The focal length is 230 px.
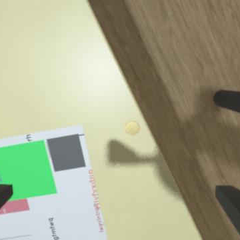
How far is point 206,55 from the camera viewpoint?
3.711 feet

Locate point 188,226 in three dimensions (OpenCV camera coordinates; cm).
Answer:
(10.3, 15.8, 33.1)

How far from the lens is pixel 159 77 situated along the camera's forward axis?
46.05 inches

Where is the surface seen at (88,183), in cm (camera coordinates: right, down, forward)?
(-4.6, 9.3, 33.2)

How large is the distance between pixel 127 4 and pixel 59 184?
104.1cm

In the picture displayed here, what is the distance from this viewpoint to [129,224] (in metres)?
0.339

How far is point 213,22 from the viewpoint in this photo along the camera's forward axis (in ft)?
3.616

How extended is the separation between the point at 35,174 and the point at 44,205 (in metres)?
0.051

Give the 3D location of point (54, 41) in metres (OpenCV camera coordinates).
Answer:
(-0.086, -0.104, 0.302)

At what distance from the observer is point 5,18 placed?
303 mm

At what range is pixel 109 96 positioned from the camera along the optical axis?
308mm

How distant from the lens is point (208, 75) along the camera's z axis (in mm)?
1146

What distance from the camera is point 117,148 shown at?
1.050 ft

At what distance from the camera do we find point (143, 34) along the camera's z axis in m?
1.141
